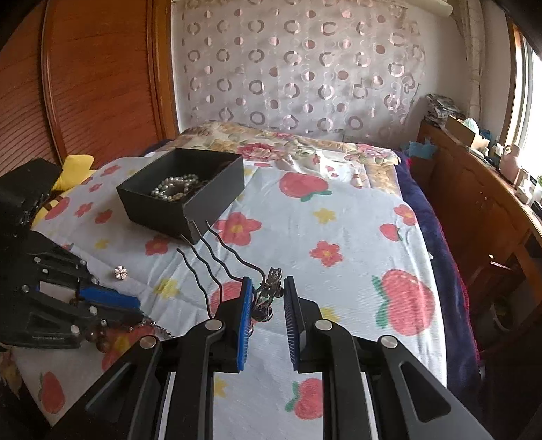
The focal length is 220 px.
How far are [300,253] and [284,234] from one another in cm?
3.2

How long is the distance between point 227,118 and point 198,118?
0.331 metres

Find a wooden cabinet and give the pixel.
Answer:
(478, 191)

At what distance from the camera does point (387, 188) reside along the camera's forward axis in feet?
2.824

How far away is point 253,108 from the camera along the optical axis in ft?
6.139

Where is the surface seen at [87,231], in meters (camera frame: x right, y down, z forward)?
(-0.281, 0.013, 0.239)

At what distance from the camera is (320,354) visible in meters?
0.065

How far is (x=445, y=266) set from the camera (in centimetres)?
51.8

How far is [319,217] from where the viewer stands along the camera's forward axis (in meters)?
0.272

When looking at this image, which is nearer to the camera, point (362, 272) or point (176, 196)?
point (362, 272)

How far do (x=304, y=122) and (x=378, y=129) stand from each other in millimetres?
704

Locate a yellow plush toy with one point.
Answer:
[73, 170]

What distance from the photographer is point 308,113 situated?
1.806m

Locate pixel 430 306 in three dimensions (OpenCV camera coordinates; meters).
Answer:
(0.170, 0.089, 0.168)

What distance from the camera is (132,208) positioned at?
0.767 feet

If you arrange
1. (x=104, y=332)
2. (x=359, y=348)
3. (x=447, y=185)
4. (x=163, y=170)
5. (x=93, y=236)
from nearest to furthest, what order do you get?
(x=359, y=348) → (x=104, y=332) → (x=93, y=236) → (x=163, y=170) → (x=447, y=185)

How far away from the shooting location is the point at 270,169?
367mm

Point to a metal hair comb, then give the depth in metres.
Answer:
[269,292], 0.122 metres

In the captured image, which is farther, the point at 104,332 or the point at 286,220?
the point at 286,220

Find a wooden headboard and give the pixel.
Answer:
(94, 83)

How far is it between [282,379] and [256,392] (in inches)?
0.87
